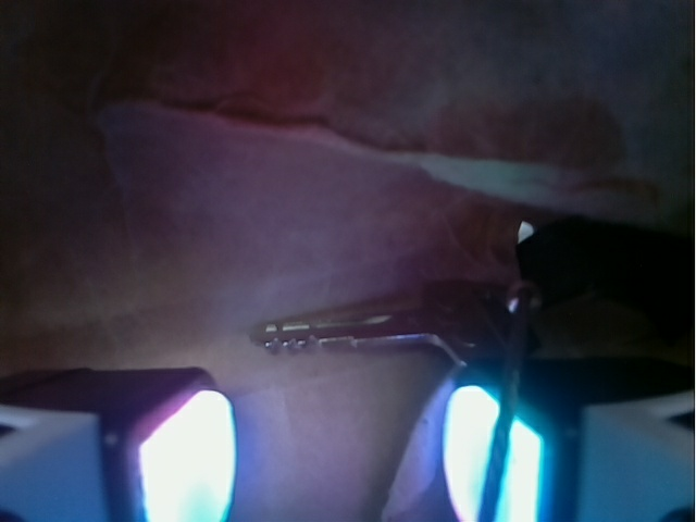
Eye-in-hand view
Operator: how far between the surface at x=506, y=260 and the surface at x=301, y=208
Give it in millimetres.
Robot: 49
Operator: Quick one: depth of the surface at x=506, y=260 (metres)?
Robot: 0.082
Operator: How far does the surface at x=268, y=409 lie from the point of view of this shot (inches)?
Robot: 2.7
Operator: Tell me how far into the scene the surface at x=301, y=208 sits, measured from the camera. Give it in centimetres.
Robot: 7.0
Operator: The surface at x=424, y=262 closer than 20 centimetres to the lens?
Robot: Yes
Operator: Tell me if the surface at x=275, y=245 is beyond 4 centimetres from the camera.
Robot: Yes
